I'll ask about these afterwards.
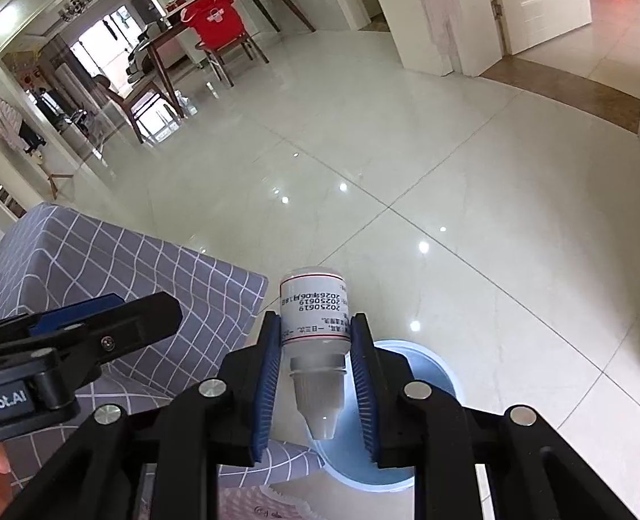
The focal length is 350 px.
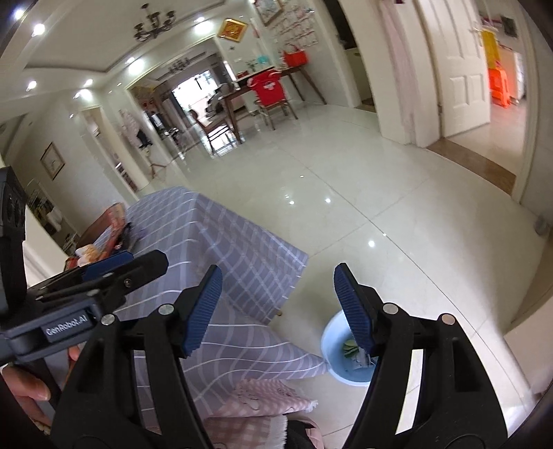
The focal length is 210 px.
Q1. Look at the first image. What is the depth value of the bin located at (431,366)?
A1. Approx. 521 mm.

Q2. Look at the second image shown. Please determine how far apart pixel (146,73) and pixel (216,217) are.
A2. Approx. 4626 mm.

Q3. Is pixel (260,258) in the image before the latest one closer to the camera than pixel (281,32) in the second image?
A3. Yes.

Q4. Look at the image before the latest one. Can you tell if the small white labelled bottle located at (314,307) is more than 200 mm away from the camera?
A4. No.

